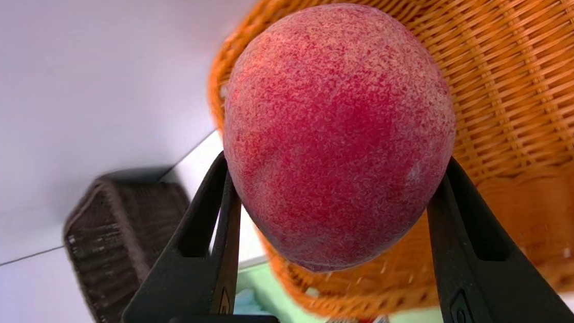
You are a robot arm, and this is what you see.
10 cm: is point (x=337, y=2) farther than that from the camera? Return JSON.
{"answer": true}
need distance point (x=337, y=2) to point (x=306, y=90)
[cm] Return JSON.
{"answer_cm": 14.3}
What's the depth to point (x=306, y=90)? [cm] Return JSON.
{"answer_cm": 8.0}
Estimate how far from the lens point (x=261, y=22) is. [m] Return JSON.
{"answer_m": 0.209}
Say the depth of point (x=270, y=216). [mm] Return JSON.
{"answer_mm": 93}
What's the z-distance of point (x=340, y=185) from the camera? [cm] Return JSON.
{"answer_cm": 8.4}
